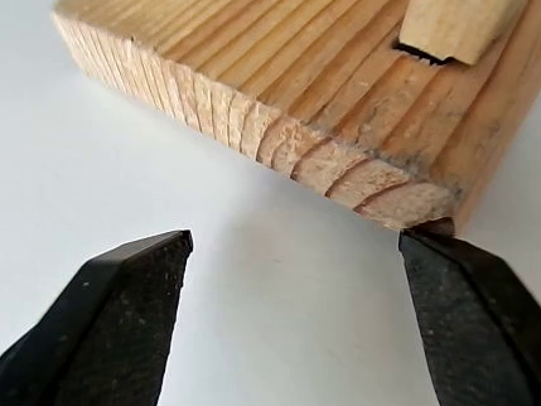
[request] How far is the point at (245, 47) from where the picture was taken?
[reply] About 11.7 cm.
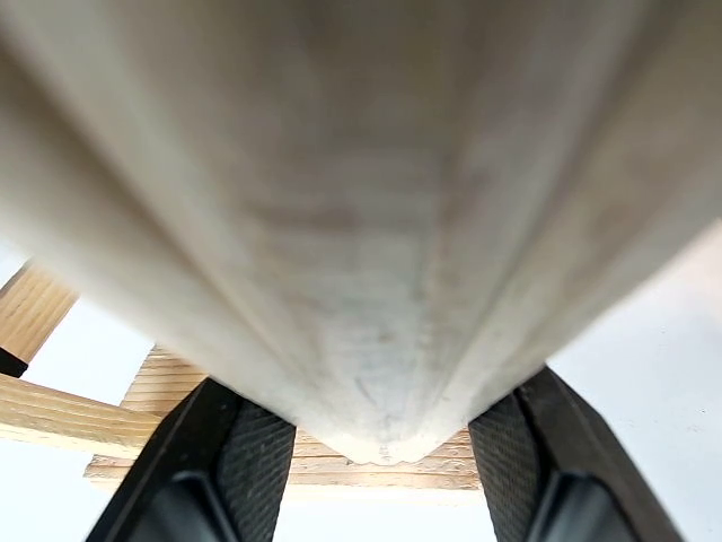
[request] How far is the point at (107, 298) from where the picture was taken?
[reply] About 4.8 cm.
